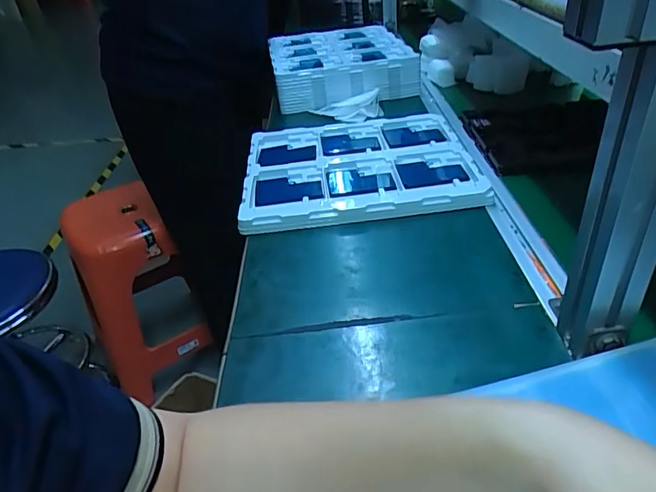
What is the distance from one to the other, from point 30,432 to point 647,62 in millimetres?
358

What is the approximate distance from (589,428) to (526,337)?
10.44 inches

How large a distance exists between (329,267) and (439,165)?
251 mm

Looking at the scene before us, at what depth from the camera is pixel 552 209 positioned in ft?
2.302

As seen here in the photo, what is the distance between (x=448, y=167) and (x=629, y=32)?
418 millimetres

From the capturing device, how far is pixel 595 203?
0.337 m

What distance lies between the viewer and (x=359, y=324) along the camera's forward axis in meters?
0.452

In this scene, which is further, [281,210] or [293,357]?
[281,210]

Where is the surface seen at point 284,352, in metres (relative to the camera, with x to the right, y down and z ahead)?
(-0.038, 0.095, 0.434)

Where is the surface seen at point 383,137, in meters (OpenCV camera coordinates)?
(0.090, -0.176, 0.780)

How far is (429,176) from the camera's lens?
650mm

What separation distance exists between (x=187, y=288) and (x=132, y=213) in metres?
0.417

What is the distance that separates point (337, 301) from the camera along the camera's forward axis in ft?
1.576

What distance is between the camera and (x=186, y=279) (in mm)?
1546

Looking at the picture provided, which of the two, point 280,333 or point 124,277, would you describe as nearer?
point 280,333

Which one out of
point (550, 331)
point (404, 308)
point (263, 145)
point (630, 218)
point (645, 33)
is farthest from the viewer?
point (263, 145)

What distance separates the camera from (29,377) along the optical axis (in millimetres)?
220

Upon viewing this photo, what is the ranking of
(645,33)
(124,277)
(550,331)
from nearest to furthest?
(645,33) → (550,331) → (124,277)

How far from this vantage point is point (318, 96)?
0.932m

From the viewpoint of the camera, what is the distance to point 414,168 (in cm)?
67.9

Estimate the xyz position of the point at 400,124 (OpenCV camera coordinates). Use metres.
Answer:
(0.117, -0.196, 0.775)

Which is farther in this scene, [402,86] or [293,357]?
[402,86]

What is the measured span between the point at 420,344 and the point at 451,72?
74.6cm
